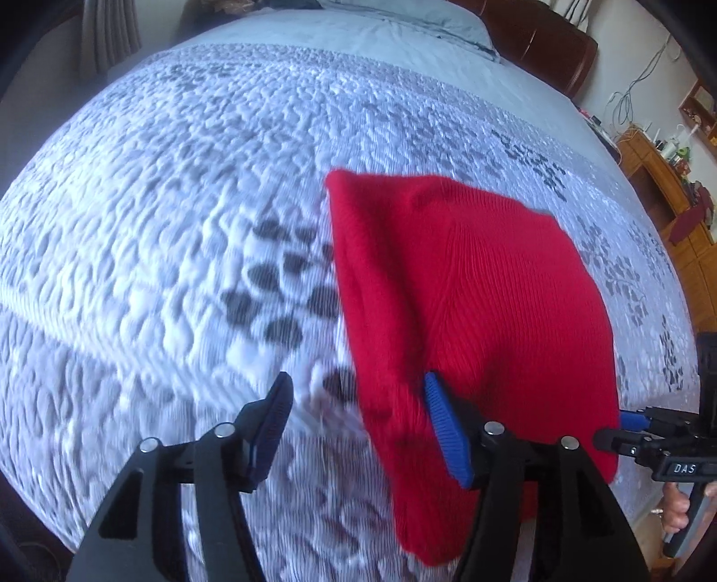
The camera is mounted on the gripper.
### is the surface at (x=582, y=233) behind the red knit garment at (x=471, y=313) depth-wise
yep

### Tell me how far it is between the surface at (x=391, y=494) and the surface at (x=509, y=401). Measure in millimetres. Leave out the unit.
80

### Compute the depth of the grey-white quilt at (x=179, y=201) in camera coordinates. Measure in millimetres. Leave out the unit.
160

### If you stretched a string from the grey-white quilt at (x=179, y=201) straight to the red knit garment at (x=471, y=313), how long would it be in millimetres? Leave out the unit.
207

